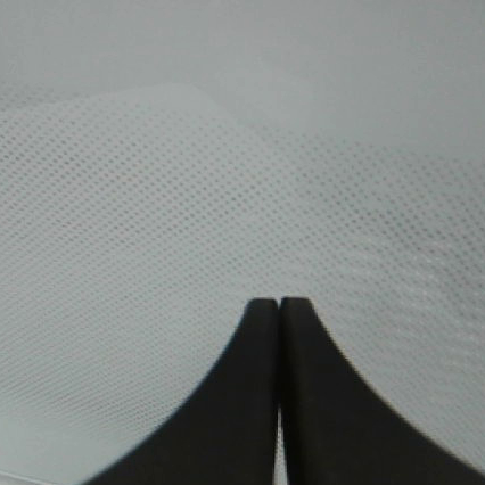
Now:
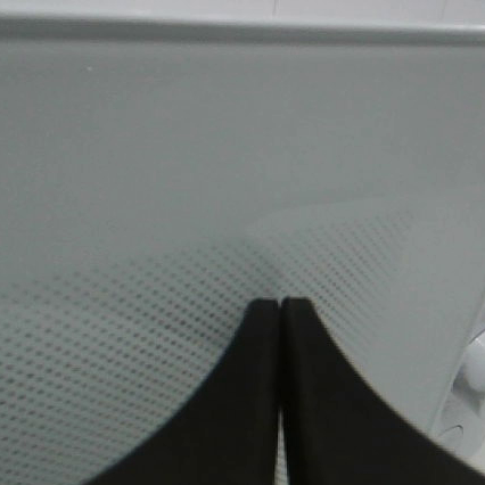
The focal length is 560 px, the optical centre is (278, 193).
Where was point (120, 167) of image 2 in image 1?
out of view
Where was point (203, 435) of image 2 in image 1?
on the gripper
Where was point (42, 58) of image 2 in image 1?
out of view
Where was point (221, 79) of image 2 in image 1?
out of view
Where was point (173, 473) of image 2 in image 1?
on the gripper
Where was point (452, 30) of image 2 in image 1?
out of view
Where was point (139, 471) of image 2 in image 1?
on the gripper
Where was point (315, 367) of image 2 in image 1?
on the gripper
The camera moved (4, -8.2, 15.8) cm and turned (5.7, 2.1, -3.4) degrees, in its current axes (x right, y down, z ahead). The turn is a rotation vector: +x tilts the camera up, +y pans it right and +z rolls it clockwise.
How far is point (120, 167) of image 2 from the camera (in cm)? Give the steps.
Same point in image 1: out of view, so can't triangulate
Depth by eye ~ 9.2 cm
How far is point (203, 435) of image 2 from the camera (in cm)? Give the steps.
Same point in image 1: it moves with the camera, so can't triangulate
Depth by eye ~ 7.0 cm
